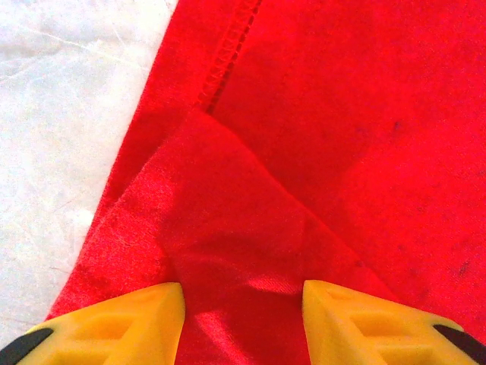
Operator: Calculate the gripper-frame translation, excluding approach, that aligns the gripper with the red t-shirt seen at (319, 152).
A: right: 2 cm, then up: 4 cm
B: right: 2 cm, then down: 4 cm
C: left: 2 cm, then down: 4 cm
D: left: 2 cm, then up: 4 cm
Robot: A
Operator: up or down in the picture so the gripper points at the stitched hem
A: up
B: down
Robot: A
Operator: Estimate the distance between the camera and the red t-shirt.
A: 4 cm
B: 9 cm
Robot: B
